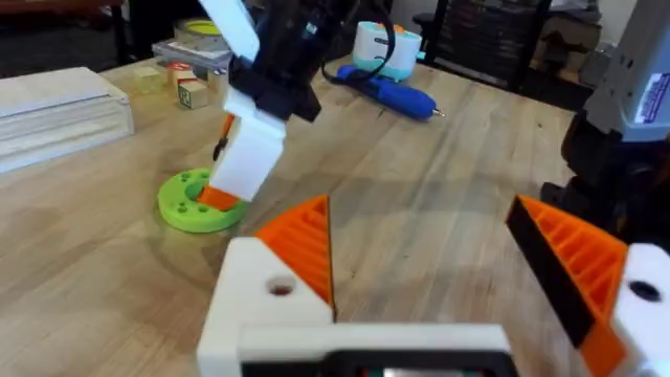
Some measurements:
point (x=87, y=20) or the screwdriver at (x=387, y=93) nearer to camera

The screwdriver at (x=387, y=93)

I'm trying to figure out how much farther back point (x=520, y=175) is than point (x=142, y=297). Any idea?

26.7 cm

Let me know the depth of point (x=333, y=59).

85.2 cm

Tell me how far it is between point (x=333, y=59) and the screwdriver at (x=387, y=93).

23.2 cm

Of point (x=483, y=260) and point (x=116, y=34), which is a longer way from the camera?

Point (x=116, y=34)

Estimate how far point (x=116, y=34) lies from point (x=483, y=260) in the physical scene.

274.1 cm

